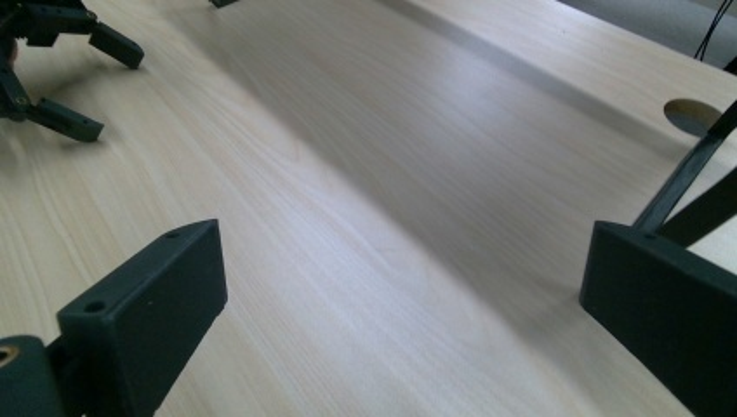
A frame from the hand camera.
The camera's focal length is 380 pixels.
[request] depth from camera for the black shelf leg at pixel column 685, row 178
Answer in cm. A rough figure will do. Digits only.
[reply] 28
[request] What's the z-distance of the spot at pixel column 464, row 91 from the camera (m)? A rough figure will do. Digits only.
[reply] 0.34
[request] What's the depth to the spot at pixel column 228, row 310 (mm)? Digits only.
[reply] 216
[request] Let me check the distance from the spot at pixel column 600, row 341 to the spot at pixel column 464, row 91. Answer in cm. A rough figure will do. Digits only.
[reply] 23
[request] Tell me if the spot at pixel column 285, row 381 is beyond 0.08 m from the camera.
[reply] yes
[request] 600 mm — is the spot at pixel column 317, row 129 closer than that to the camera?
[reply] yes
